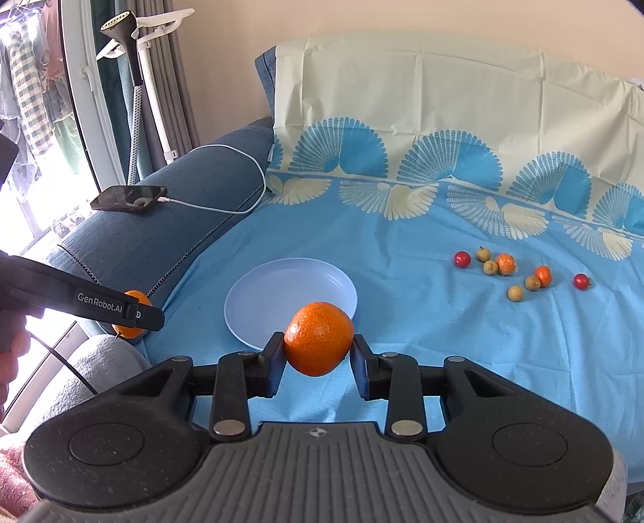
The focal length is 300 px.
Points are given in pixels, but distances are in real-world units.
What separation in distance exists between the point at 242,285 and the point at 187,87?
3.290 feet

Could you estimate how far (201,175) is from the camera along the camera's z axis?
0.584 m

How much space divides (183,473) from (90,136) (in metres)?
1.350

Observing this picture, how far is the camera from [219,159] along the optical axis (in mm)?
643

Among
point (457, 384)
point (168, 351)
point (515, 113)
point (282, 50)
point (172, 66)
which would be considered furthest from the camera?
point (172, 66)

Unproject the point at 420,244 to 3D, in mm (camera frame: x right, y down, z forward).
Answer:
(197, -50, 563)

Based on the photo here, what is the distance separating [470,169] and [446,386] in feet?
2.324

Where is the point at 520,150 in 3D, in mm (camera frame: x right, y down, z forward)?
(491, -292, 576)

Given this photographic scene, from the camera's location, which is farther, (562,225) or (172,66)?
(172,66)

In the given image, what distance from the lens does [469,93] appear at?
578 millimetres

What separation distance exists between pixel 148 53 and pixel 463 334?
1.091m

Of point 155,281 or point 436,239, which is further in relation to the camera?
point 436,239

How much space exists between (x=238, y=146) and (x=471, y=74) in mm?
617

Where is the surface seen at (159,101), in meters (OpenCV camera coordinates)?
(-0.526, -0.555, 0.780)

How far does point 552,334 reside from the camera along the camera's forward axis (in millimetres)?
357

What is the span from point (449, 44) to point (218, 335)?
80.8cm

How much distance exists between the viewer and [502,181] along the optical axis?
0.598 meters

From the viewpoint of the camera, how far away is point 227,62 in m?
0.869

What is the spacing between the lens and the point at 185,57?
89.0cm

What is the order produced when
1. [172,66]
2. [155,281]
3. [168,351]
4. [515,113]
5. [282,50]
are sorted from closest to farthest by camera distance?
[168,351]
[155,281]
[515,113]
[282,50]
[172,66]

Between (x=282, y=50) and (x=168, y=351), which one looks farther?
(x=282, y=50)

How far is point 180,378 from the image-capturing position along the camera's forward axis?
3.09 inches

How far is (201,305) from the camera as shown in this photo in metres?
0.478
